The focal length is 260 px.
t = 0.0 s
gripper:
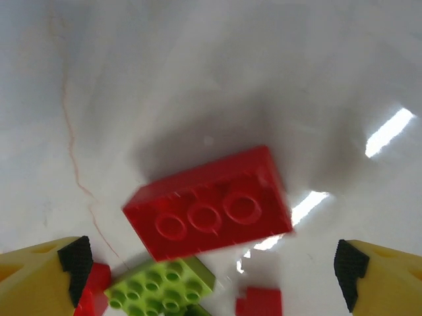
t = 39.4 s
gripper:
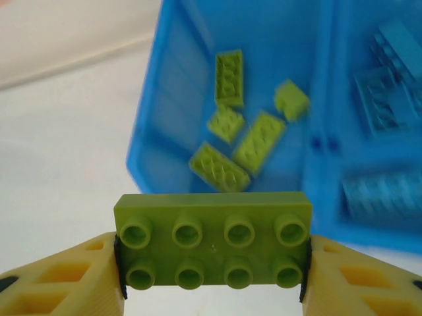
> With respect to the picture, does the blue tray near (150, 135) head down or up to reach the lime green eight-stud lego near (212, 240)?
down
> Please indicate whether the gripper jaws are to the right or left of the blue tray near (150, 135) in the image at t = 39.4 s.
right
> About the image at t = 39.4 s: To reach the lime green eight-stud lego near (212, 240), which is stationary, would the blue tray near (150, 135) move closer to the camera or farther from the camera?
closer
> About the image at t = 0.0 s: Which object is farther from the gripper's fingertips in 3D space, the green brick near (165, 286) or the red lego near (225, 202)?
green brick
